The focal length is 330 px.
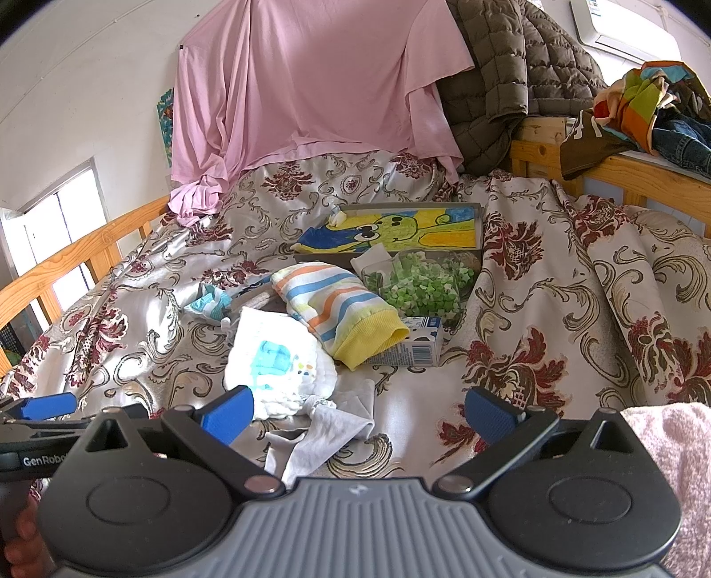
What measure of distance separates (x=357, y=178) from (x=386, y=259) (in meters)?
0.438

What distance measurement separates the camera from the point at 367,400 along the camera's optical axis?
317mm

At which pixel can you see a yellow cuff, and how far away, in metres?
[368, 335], 0.367 metres

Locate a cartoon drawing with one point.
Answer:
[396,227]

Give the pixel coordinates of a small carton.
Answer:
[409, 351]

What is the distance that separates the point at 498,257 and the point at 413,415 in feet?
0.967

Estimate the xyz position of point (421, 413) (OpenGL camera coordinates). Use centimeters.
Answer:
(5.8, -9.9, -29.7)

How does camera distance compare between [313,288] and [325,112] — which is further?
[325,112]

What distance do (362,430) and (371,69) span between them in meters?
1.283

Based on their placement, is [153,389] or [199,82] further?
[199,82]

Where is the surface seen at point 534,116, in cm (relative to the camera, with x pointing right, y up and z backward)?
(47.4, 52.0, -69.3)

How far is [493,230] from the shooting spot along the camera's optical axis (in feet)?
1.695

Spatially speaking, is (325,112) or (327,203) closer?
(327,203)

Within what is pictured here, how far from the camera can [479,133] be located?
2.670 ft

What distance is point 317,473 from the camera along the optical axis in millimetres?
240

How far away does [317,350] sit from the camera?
1.242 ft

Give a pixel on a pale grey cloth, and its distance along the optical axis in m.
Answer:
[329, 429], 0.260 m

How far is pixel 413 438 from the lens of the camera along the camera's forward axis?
27.4 cm

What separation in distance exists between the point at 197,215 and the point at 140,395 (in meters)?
0.746

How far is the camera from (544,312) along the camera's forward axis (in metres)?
0.328

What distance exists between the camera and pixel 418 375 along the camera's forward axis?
34.4 centimetres
